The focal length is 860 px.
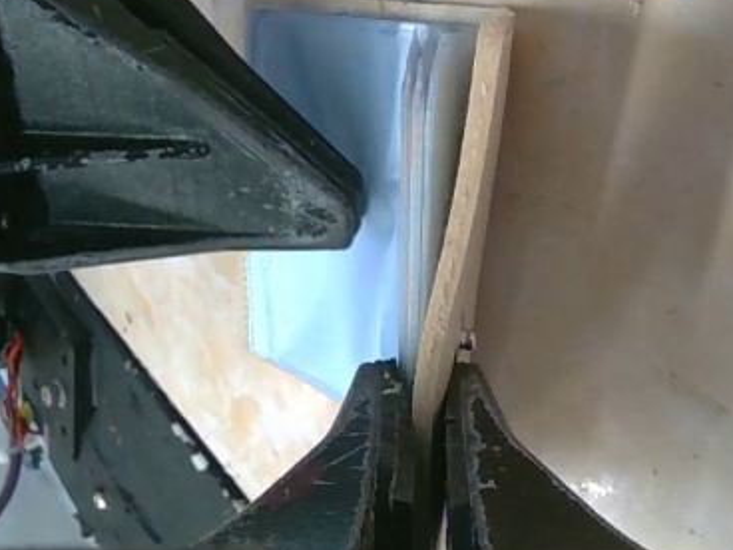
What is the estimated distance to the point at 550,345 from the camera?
17.0 cm

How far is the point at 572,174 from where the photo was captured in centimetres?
15.8

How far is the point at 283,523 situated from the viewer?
3.21 inches

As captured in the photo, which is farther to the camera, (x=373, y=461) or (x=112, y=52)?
(x=112, y=52)

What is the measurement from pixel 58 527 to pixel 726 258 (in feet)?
1.417

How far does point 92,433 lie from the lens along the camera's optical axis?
0.408 m

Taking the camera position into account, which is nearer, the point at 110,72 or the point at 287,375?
the point at 110,72

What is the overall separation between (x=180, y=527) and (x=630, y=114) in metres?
0.263

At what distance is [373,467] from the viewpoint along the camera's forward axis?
97 mm

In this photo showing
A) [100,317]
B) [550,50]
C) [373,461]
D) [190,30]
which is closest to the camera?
[373,461]

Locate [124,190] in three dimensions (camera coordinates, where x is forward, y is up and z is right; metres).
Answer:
(0.188, 0.018, -0.051)

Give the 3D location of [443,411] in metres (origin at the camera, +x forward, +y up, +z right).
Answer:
(0.133, -0.021, 0.012)

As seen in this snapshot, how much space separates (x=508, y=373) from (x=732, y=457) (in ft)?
0.174

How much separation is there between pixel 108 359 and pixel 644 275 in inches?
11.14

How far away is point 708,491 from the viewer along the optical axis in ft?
0.478

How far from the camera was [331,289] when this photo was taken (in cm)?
21.1

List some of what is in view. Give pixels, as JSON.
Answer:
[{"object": "card holder", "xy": [471, 178]}]

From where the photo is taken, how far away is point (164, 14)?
0.613ft
